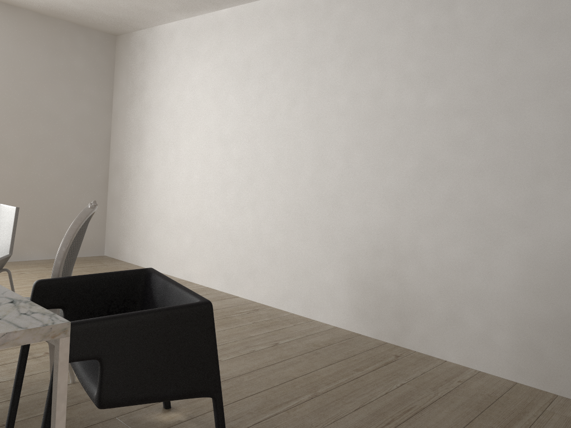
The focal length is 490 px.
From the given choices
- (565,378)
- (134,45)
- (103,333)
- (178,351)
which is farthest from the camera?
(134,45)

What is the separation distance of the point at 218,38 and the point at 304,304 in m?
2.35

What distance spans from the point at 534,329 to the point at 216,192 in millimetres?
2632

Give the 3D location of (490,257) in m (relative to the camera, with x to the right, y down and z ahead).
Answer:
(1.13, 0.24, 2.73)

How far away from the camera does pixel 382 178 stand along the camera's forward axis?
3.17 m

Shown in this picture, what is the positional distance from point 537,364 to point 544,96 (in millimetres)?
1387

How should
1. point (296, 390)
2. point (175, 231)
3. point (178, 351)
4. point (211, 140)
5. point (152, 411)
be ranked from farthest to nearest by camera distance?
point (175, 231) > point (211, 140) > point (296, 390) > point (152, 411) > point (178, 351)

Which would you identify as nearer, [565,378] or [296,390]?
[296,390]

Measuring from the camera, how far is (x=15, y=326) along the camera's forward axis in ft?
3.82

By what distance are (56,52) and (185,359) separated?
4389 millimetres

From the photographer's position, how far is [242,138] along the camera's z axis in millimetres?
4020

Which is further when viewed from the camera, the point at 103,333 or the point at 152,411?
the point at 152,411

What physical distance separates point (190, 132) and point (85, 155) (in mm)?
1439

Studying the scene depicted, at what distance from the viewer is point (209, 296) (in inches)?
157

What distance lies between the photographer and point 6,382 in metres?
2.16

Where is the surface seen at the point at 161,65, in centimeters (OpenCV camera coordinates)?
(-119, -143, 476)

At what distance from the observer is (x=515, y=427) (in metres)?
2.11

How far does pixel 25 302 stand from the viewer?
4.47 ft

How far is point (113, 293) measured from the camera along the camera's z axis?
186 cm

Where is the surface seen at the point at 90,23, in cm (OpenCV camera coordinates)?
(-194, -189, 490)

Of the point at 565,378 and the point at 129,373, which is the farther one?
the point at 565,378

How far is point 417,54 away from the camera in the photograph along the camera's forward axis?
9.90ft

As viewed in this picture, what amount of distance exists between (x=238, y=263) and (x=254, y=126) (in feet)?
3.68
